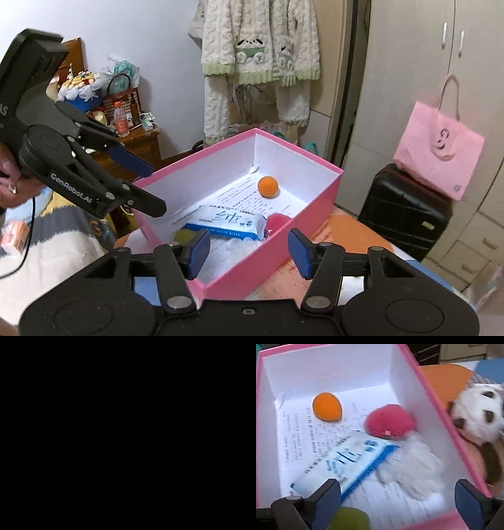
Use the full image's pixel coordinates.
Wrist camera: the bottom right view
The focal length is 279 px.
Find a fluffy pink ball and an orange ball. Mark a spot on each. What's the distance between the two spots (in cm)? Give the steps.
Fluffy pink ball: pixel (390, 423), depth ≈ 37.1 cm
Orange ball: pixel (327, 408), depth ≈ 39.5 cm
Offset in the image plane ≈ 9.5 cm
Depth offset = 39.5 - 37.1 = 2.4 cm
Distance = √(offset in the image plane² + depth offset²) = √(9.5² + 2.4²) = 9.8 cm
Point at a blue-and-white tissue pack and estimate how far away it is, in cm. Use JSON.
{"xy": [347, 462], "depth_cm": 33.0}
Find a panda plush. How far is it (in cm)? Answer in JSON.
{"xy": [481, 413], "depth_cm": 36.1}
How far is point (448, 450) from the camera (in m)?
0.291
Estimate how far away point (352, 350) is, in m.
0.399
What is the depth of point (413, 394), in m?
0.368
